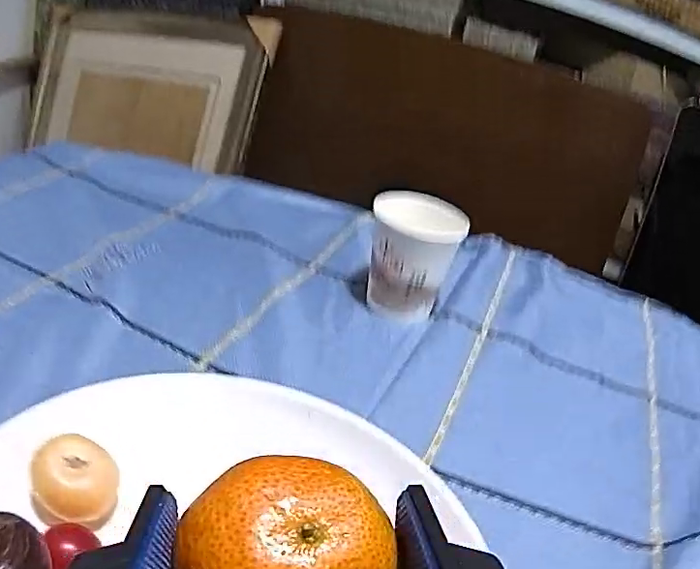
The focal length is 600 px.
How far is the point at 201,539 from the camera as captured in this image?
0.102 metres

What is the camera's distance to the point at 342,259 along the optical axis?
0.535m

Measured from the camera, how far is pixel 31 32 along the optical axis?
1367 mm

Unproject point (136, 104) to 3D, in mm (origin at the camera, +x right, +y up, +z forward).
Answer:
(-501, 444, 1331)

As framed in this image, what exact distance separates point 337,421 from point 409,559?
206mm

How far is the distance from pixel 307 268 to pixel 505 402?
0.674 ft

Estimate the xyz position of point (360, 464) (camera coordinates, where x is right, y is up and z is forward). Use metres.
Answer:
(0.006, -0.092, 0.298)

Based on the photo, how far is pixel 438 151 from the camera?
124.8 cm

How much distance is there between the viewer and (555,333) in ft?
1.633

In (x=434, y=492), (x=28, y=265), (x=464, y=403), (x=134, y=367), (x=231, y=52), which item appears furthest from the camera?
(x=231, y=52)

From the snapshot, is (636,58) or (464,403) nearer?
(464,403)

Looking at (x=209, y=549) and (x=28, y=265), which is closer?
(x=209, y=549)

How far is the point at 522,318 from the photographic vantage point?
1.659 feet

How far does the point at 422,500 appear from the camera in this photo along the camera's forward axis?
4.45 inches

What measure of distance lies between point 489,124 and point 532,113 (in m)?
0.096

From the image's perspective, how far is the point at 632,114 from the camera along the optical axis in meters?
1.096

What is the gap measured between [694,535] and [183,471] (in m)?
0.306

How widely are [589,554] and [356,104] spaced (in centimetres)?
111.7

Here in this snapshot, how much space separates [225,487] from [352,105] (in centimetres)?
123.9

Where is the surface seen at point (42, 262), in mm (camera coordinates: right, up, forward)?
(-251, 23, 444)

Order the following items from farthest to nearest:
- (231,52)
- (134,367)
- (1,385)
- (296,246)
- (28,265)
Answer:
1. (231,52)
2. (296,246)
3. (28,265)
4. (134,367)
5. (1,385)

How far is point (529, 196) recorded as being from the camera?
1221mm

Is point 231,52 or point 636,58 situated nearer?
point 636,58
